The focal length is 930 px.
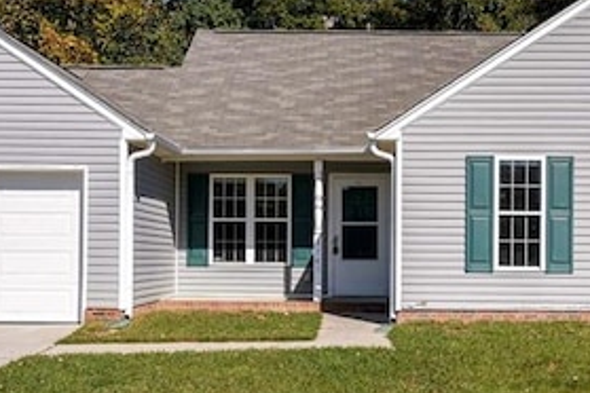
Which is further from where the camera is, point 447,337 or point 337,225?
point 337,225

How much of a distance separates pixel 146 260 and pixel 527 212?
18.9 ft

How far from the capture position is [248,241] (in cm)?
1594

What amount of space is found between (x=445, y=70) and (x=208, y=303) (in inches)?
246

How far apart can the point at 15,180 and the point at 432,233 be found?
6052 mm

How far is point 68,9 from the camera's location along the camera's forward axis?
29636 mm

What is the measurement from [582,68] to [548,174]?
1638 millimetres

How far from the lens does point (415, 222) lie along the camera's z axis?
13.4 metres

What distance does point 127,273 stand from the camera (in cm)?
1346

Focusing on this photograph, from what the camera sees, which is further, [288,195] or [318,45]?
[318,45]

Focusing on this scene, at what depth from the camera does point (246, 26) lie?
3119 cm

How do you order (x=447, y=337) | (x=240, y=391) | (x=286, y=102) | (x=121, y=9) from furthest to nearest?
(x=121, y=9) → (x=286, y=102) → (x=447, y=337) → (x=240, y=391)

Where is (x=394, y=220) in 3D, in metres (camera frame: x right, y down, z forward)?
(1.45, 0.36, 13.45)

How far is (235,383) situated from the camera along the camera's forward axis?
28.5 ft

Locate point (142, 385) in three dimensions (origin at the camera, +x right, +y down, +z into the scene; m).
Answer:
(-1.39, 1.74, 8.64)

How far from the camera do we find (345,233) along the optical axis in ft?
51.9

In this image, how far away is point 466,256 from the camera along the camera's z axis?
13188 mm

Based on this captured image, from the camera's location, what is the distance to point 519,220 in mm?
13190

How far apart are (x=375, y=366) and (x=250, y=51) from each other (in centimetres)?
1045

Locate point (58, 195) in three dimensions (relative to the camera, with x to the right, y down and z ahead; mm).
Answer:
(-3383, -1, 13785)

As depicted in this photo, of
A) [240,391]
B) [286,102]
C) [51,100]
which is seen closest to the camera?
[240,391]

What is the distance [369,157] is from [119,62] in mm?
17313

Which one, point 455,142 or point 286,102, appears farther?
point 286,102
